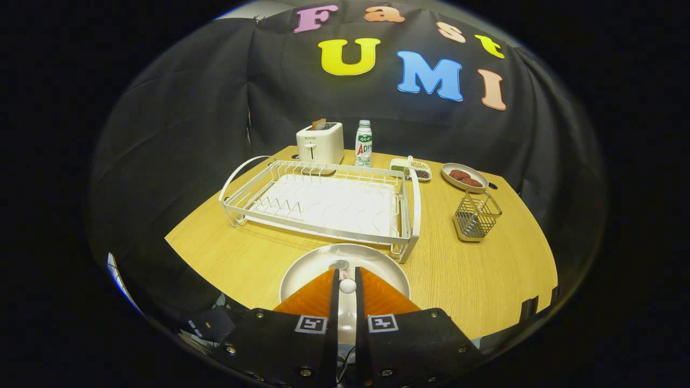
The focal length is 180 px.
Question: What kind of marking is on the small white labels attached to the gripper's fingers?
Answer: Black square marker patterns

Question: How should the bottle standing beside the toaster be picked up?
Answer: Grip its sides and keep it upright

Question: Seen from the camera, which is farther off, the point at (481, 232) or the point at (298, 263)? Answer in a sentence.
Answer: I think the point at (481, 232).

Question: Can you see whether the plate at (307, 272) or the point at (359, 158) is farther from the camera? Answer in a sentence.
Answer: The more distant is the point at (359, 158).

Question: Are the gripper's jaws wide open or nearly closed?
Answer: The gripper's jaws are nearly closed.

